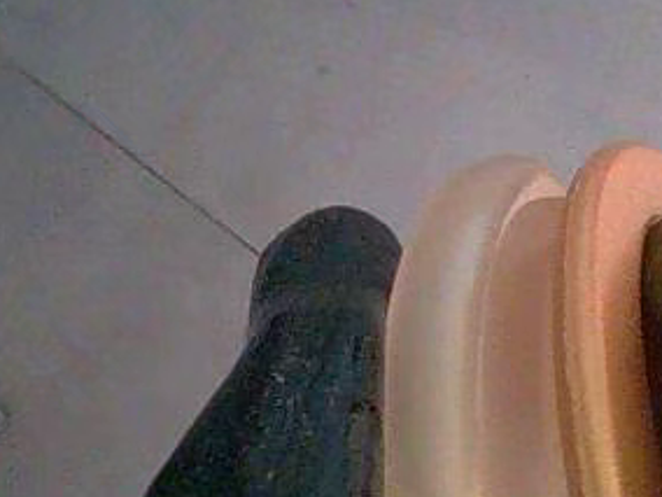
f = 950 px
<question>Ranking the orange lid at <611, 435> and the spot at pixel <262, 52> by distance from the camera, which comes out farther? Answer in a sentence.</question>
<answer>Out of the orange lid at <611, 435> and the spot at pixel <262, 52>, the one further from the camera is the spot at pixel <262, 52>.</answer>
<question>Ranking the spot at pixel <402, 397> and the spot at pixel <341, 96> by distance from the camera, which comes out farther? Answer in a sentence.</question>
<answer>Out of the spot at pixel <402, 397> and the spot at pixel <341, 96>, the one further from the camera is the spot at pixel <341, 96>.</answer>
<question>Ranking the spot at pixel <499, 47> and the spot at pixel <346, 418> by distance from the camera, which comes out farther? Answer in a sentence.</question>
<answer>Out of the spot at pixel <499, 47> and the spot at pixel <346, 418>, the one further from the camera is the spot at pixel <499, 47>.</answer>
<question>Ranking the spot at pixel <539, 379> and the spot at pixel <96, 61> by distance from the camera, which comes out farther? Answer in a sentence.</question>
<answer>Out of the spot at pixel <539, 379> and the spot at pixel <96, 61>, the one further from the camera is the spot at pixel <96, 61>.</answer>
<question>What is the Euclidean distance between the spot at pixel <346, 418> and the orange lid at <611, 435>? Answer in a sentence.</question>
<answer>A straight line from the spot at pixel <346, 418> to the orange lid at <611, 435> would be 2.1 centimeters long.</answer>
